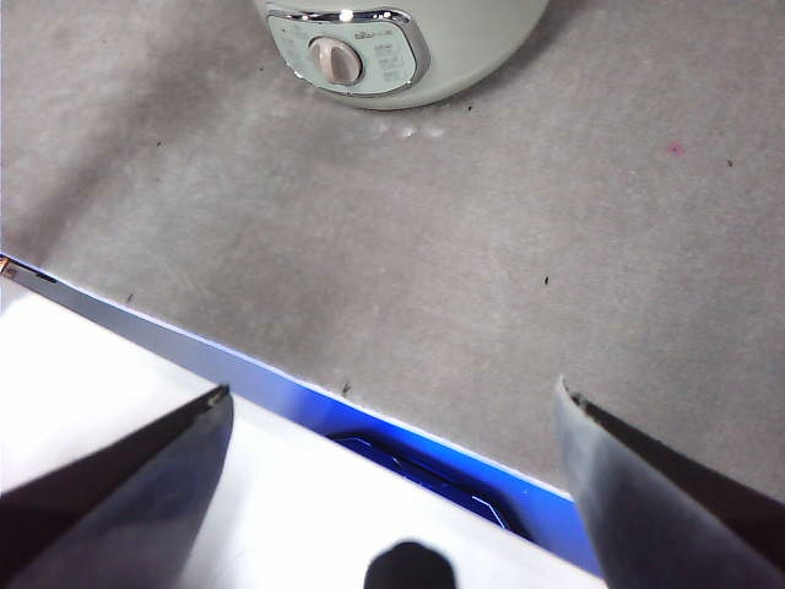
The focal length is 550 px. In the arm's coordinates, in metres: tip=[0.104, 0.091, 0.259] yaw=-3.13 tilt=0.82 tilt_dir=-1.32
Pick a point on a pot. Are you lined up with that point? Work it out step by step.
Pot: at (460, 52)
Going straight down, the gripper lands at: (499, 497)
Offset right in the image ~ -0.003 m
Offset up in the image ~ 0.294 m
Image right, in the arm's axes = (cos(yaw), sin(yaw)) = (cos(-3.13), sin(-3.13)) = (-1.000, -0.012)
Image up, in the arm's axes = (-sin(yaw), cos(yaw)) = (0.012, -1.000)
Move = offset right * image right + offset up * image up = -0.003 * (-1.000, -0.012) + 0.294 * (0.012, -1.000) = (0.007, -0.294) m
New position = tip + move = (0.104, 0.091) + (0.007, -0.294) = (0.111, -0.203) m
Distance to move = sqrt(0.007**2 + (-0.294)**2) = 0.294 m
Lined up (within 0.02 m)? 0.294 >= 0.02, so no
